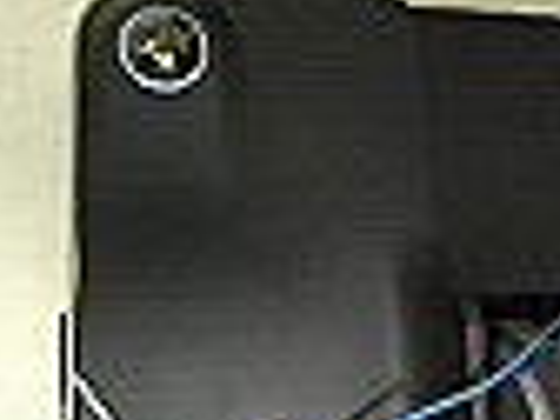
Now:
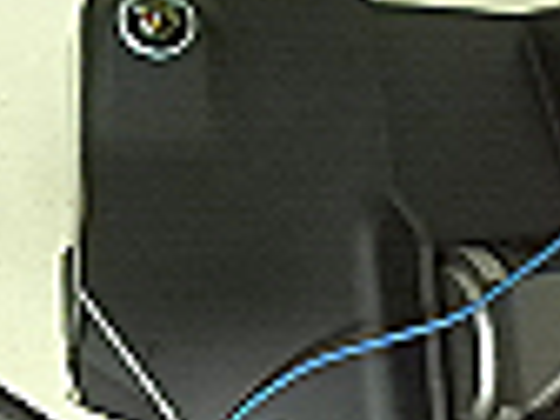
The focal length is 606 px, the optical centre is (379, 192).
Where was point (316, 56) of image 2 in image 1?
[347, 83]
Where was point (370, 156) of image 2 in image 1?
[407, 202]
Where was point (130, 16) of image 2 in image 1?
[132, 43]
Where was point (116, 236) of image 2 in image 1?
[116, 302]
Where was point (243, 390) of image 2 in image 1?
out of view
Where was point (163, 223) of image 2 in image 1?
[169, 286]
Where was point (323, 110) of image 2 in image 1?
[354, 147]
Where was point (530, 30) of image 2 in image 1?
out of view
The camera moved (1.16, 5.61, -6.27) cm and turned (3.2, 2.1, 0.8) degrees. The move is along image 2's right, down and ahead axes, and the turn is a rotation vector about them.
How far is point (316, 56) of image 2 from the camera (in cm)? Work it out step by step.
Same point in image 1: (347, 83)
Lens distortion: small
Without the rotation = (347, 83) rotated by (-3.2, -2.1, -0.8) degrees = (324, 118)
Disparity in y = 118 - 56 = 62 px
Pixels from centre = 118 - 192 = -74 px
Depth = (focal length × move down - pixels from centre × move ahead) / disparity = (606 × 5.61 - (-74) × (-6.27)) / 62 = (3399.66 - 463.98) / 62 = 2935.68 / 62 = 47.3 cm
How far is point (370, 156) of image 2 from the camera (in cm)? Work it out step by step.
Same point in image 1: (407, 202)
Lens distortion: small
Without the rotation = (407, 202) rotated by (-3.2, -2.1, -0.8) degrees = (385, 236)
Disparity in y = 236 - 156 = 80 px
Pixels from centre = 236 - 192 = 44 px
Depth = (focal length × move down - pixels from centre × move ahead) / disparity = (606 × 5.61 - 44 × (-6.27)) / 80 = (3399.66 - (-275.88)) / 80 = 3675.54 / 80 = 45.9 cm
